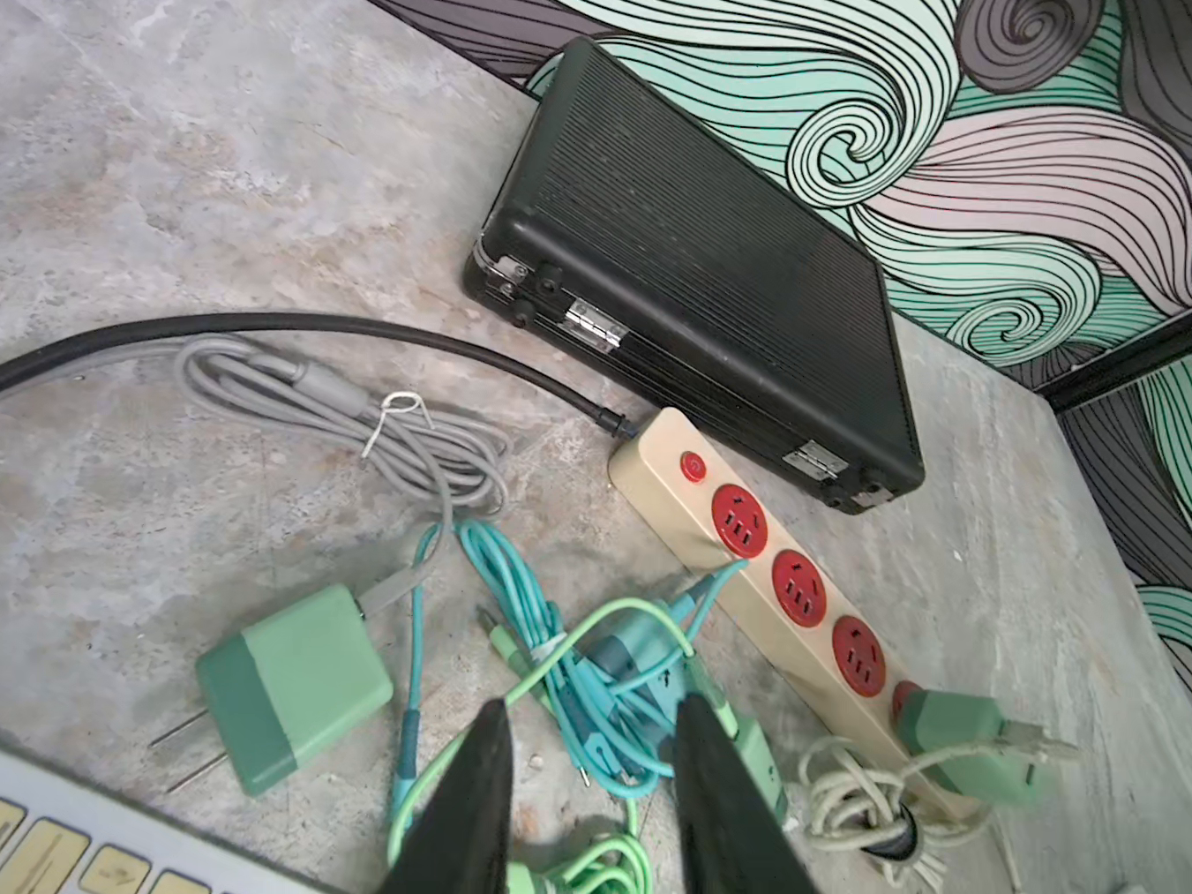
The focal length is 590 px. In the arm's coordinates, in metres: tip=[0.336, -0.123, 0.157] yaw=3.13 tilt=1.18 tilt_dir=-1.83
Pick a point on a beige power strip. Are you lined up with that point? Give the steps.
Beige power strip: at (768, 560)
Spot straight below the gripper: (369, 786)
Gap right in the image ≈ 0.176 m
Gap up in the image ≈ 0.095 m
Image right, in the arm's axes = (cos(yaw), sin(yaw)) = (cos(3.13), sin(3.13)) = (-1.000, 0.012)
Image up, in the arm's axes = (-sin(yaw), cos(yaw)) = (-0.012, -1.000)
Move = gap right · image right + gap up · image up = 0.176 · (-1.000, 0.012) + 0.095 · (-0.012, -1.000) = (-0.177, -0.093) m
Goal = tip + move = (0.336, -0.123) + (-0.177, -0.093) = (0.159, -0.216) m
Distance to move = √((-0.177)² + (-0.093)²) = 0.200 m
Lined up (within 0.02 m)? 0.200 ≥ 0.02, so no
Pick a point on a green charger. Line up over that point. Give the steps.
Green charger: at (961, 731)
Spot straight below the gripper: (369, 786)
Gap right in the image ≈ 0.242 m
Gap up in the image ≈ 0.023 m
Image right, in the arm's axes = (cos(yaw), sin(yaw)) = (cos(3.13), sin(3.13)) = (-1.000, 0.012)
Image up, in the arm's axes = (-sin(yaw), cos(yaw)) = (-0.012, -1.000)
Move = gap right · image right + gap up · image up = 0.242 · (-1.000, 0.012) + 0.023 · (-0.012, -1.000) = (-0.242, -0.020) m
Goal = tip + move = (0.336, -0.123) + (-0.242, -0.020) = (0.094, -0.143) m
Distance to move = √((-0.242)² + (-0.020)²) = 0.243 m
Already lined up (within 0.02 m)? 0.243 ≥ 0.02, so no
